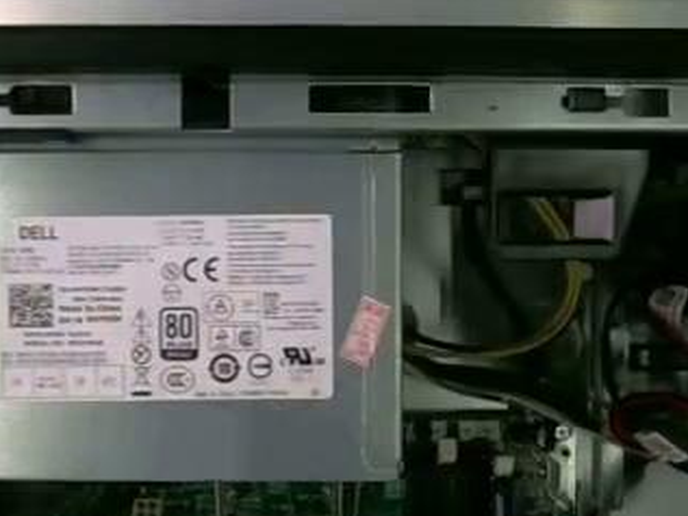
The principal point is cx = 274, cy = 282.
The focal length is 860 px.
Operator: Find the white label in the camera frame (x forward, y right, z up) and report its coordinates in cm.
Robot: (19.8, -2.9, -0.7)
